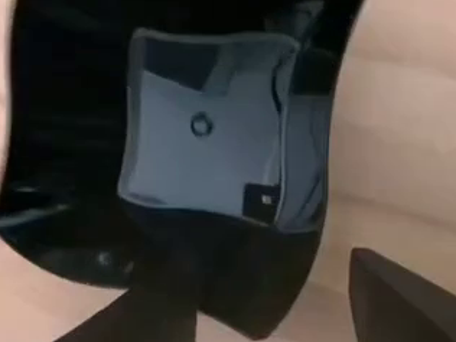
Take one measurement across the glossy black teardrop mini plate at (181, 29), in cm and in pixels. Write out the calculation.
Actual size ≈ 8.9 cm
Edge pixels: (12, 84), (326, 145)
Size in the image = √((326 - 12)² + (145 - 84)²) = 320 px
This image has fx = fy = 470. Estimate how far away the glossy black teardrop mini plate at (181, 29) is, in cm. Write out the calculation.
Depth = focal length · actual size / size in the image = 470 · 8.9 / 320 = 13.1 cm
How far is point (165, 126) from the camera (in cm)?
13.3
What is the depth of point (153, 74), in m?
0.13
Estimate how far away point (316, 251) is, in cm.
13.5
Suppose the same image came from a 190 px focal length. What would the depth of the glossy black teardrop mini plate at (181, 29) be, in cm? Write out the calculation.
Depth = focal length · actual size / size in the image = 190 · 8.9 / 320 = 5.3 cm
